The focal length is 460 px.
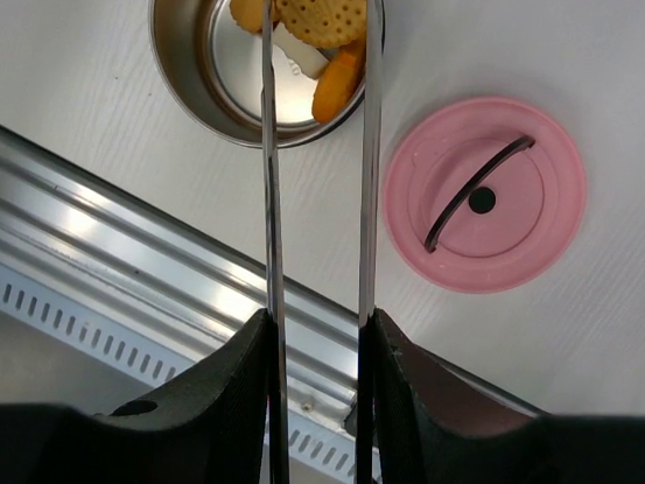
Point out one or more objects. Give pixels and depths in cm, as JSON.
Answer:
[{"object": "pink lid", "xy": [484, 195], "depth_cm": 27.9}, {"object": "steel lunch box", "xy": [175, 61], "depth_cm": 25.3}, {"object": "aluminium rail", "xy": [111, 214], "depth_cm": 33.4}]

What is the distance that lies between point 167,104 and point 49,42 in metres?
0.09

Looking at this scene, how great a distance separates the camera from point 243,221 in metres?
0.32

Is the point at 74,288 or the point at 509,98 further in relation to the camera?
the point at 74,288

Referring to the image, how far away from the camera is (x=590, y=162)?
281 millimetres

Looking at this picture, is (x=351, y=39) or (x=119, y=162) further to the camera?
(x=119, y=162)

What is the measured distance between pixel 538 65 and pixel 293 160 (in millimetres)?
161

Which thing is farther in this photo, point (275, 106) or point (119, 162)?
point (119, 162)

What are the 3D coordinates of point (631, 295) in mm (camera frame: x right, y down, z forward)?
(207, 36, 298)

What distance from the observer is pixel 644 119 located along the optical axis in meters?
0.27

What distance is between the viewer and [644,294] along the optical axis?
0.974ft

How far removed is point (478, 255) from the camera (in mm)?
291

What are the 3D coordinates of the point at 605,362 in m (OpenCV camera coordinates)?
(0.200, 0.085, 0.313)

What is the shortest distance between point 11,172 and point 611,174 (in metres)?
0.41

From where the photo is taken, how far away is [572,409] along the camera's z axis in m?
0.33

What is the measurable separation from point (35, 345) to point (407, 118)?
338 mm

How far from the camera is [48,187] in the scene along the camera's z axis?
1.100ft

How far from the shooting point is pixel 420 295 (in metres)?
0.32
